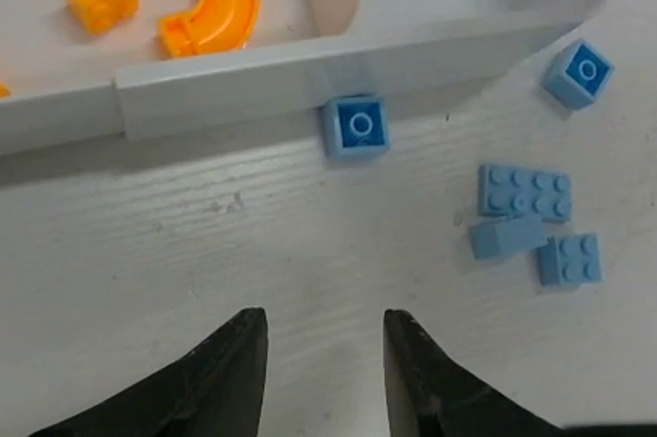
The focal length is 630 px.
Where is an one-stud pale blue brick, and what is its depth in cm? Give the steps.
Position in the image: (580, 72)
Endpoints: (558, 100), (597, 53)
Size in pixels = sqrt((597 - 558)^2 + (100 - 53)^2) = 61 px
True size: about 1.9 cm
Distance = focal length * true size / size in pixels = 630 * 1.9 / 61 = 19.6 cm
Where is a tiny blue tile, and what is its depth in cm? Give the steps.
Position in the image: (356, 128)
Endpoints: (324, 127), (386, 127)
Size in pixels = 386 - 324 = 62 px
True size: about 1.8 cm
Distance = focal length * true size / size in pixels = 630 * 1.8 / 62 = 18.3 cm
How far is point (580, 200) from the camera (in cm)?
21.2
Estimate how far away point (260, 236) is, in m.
0.179
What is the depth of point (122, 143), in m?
0.169
